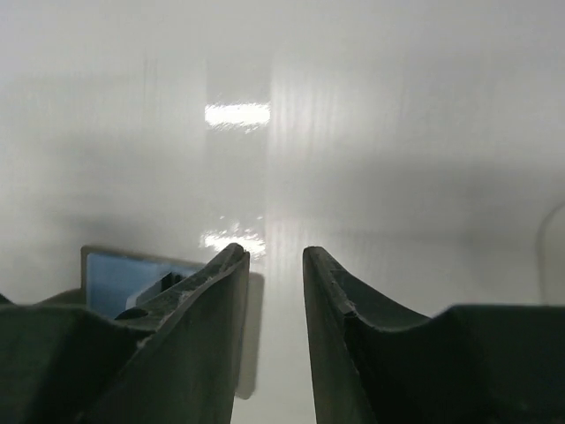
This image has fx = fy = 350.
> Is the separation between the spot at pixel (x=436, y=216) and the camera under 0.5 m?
Yes.
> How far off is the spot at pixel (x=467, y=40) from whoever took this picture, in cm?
21 cm.
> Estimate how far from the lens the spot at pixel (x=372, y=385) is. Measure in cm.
6 cm.
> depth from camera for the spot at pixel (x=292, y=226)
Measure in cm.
25 cm.
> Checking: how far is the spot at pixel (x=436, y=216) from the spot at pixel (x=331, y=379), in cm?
18 cm.
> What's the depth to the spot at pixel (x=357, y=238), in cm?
24 cm.
